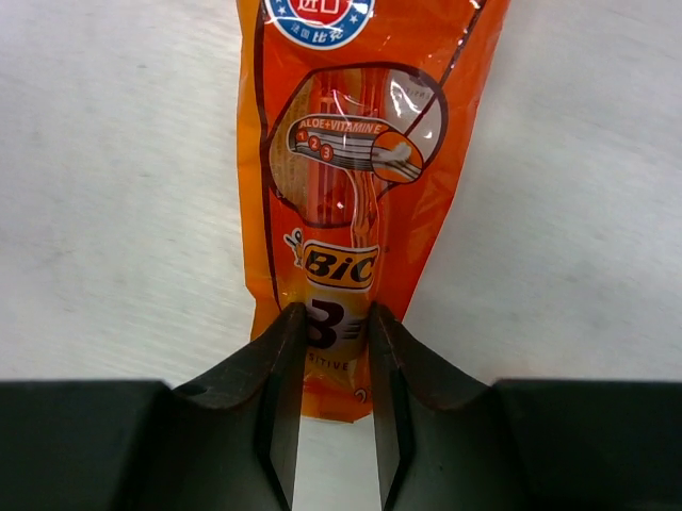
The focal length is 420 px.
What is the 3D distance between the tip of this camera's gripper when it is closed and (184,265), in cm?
5.7

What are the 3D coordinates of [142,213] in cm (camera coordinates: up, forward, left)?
(1.5, 15.2, 7.2)

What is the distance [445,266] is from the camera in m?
0.150

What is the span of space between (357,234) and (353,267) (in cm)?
1.0

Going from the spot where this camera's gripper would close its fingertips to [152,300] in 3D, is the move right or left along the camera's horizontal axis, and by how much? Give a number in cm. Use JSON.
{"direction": "left", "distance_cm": 6.9}

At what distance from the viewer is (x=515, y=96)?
133mm

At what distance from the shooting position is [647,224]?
5.54 inches

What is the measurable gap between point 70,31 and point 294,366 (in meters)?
0.132

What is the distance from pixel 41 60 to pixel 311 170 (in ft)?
0.346

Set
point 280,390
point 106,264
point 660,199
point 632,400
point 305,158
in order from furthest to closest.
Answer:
point 106,264
point 660,199
point 305,158
point 280,390
point 632,400

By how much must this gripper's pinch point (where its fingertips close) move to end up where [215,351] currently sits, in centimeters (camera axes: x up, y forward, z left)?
(-2.0, 1.6, 4.6)

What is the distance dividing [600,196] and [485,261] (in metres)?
0.043

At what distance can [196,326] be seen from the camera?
0.163m

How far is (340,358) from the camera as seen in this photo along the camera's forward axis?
0.138 metres

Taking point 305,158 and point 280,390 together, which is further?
point 305,158

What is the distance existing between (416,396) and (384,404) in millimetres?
21

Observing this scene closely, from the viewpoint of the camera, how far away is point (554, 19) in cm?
12.7

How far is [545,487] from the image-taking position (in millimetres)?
28

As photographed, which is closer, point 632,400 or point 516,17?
point 632,400

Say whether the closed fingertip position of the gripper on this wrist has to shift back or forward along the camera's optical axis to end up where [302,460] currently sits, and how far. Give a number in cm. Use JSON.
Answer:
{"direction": "forward", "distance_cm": 2.6}

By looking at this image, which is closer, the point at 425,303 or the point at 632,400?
the point at 632,400

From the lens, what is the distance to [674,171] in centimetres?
13.6

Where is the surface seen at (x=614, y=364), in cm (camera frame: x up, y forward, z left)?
(-4.1, 15.5, -10.3)

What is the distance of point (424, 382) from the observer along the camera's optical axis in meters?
0.076

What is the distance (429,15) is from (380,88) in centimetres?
2.1

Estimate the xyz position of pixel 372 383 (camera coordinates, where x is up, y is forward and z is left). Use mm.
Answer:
(-38, 122, -10)

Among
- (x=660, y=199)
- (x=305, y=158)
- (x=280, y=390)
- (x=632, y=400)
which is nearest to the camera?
(x=632, y=400)
